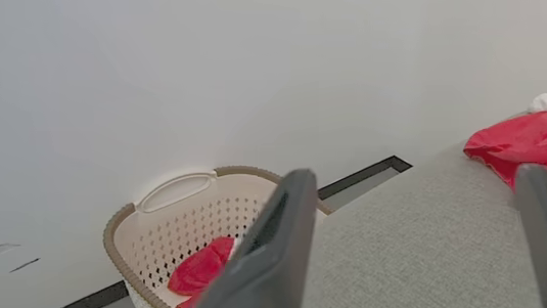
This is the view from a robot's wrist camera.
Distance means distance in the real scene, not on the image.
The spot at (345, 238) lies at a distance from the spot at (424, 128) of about 65.0 cm.
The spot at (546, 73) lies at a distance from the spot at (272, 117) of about 44.4 cm.
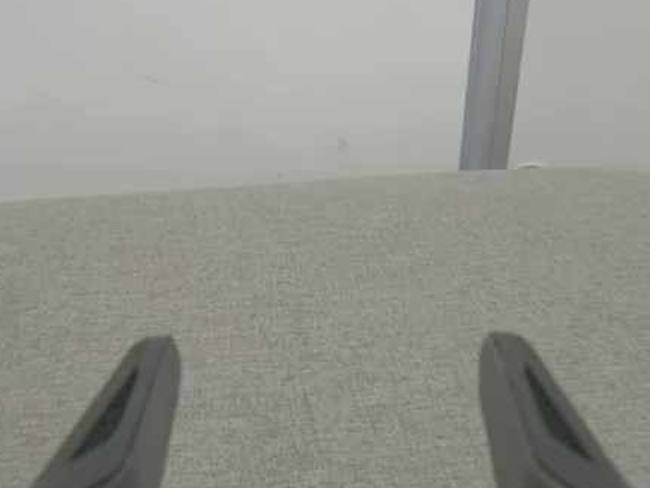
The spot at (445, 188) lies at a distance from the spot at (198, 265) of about 16.0 cm.
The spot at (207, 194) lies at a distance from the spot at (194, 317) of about 12.4 cm.
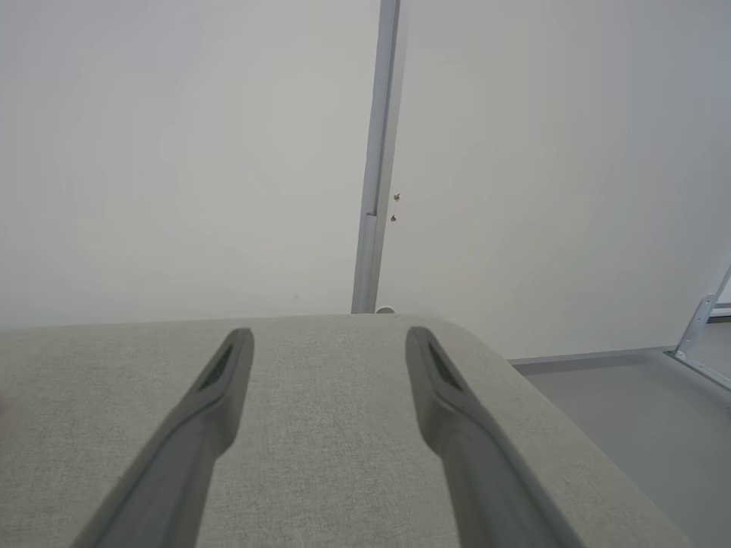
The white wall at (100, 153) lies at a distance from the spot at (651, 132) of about 97.6 cm.
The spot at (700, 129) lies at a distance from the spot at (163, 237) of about 105.8 cm.
